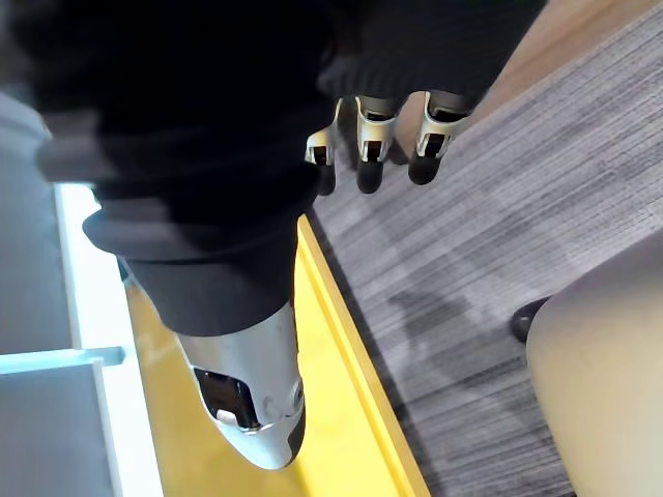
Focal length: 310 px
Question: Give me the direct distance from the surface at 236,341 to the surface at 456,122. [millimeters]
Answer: 129mm

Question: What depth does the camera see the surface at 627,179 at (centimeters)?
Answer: 50.2cm

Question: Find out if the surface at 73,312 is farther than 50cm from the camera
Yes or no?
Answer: yes

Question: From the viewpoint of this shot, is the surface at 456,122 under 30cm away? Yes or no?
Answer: yes

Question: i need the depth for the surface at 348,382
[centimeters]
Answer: 44.1cm

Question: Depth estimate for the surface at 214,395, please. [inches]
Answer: 3.3in

